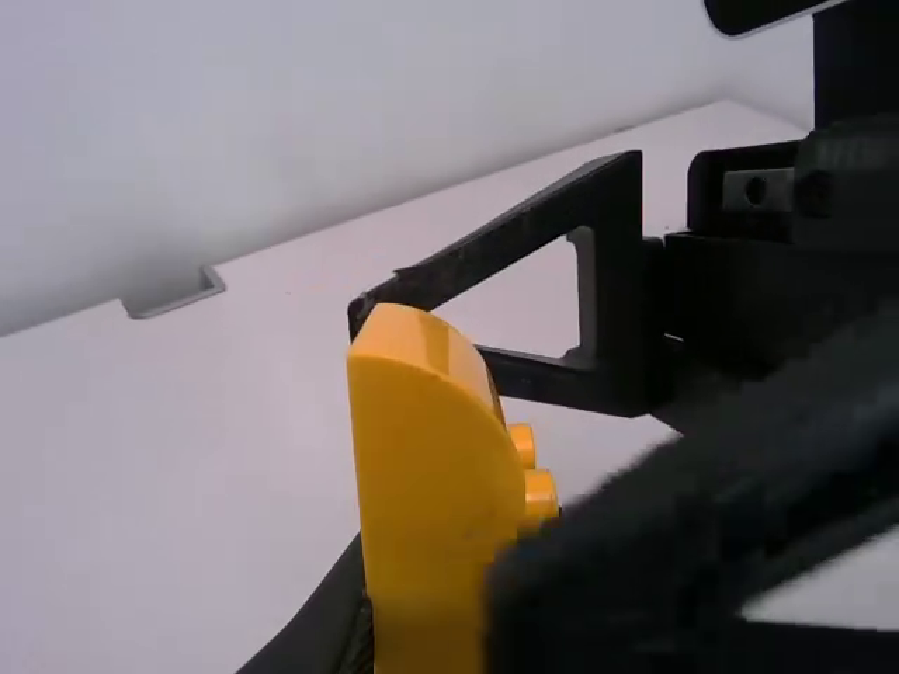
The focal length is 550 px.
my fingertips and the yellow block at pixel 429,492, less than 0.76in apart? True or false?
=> False
